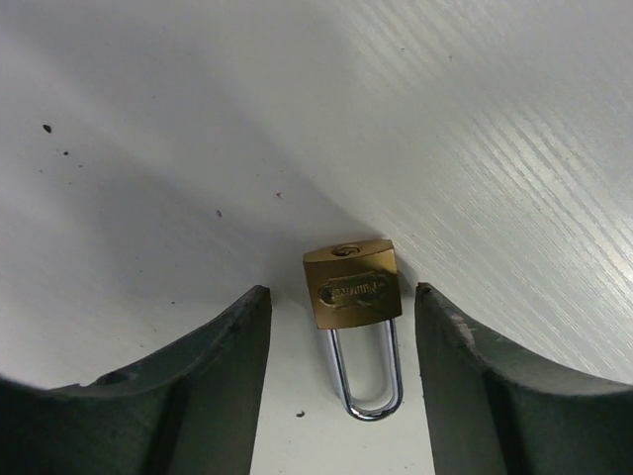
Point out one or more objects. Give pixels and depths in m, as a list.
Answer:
- brass padlock [353, 287]: 0.137 m
- white table [565, 148]: 0.131 m

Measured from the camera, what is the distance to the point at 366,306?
139 mm

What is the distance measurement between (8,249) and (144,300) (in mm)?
46

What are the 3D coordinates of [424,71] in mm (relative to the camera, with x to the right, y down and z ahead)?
(32, -49, 124)

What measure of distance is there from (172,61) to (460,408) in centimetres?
11.8

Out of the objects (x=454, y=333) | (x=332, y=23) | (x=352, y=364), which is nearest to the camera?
(x=454, y=333)

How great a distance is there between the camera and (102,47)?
0.124 metres

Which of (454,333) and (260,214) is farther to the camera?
(260,214)

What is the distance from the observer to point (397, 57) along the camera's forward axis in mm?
123

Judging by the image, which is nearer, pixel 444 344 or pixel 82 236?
pixel 444 344

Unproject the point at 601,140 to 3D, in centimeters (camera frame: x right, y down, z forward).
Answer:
(9.2, -3.1, 13.0)

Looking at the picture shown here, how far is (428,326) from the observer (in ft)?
0.394

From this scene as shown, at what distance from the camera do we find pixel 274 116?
130 mm

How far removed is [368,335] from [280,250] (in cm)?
4.7

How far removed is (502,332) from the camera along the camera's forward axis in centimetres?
15.7

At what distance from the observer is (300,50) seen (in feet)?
0.404

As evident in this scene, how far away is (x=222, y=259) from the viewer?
14.8 centimetres

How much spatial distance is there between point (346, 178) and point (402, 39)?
44mm
